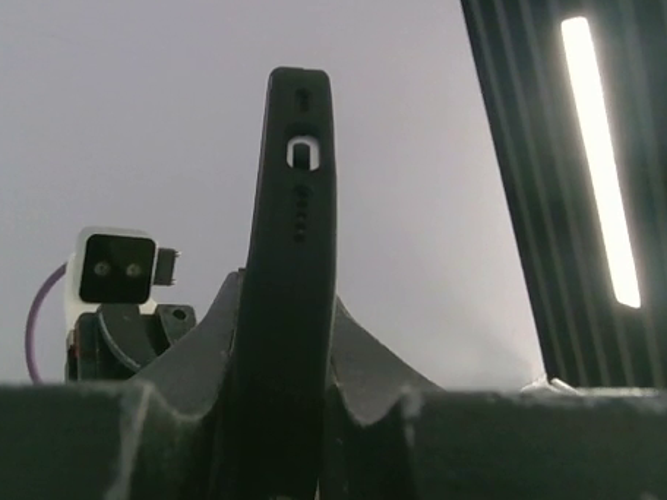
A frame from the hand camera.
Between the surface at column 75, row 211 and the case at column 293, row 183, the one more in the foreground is the case at column 293, row 183.
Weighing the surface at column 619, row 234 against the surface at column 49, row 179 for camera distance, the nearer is the surface at column 49, row 179.
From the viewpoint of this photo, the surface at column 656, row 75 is 2.01 metres away.
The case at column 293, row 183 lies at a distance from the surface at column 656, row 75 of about 2.30 metres.
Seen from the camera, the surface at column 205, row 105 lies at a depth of 0.75 metres.
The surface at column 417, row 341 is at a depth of 0.98 metres.
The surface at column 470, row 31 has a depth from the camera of 2.85 metres.
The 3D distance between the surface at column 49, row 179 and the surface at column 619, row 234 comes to 2.30 metres.
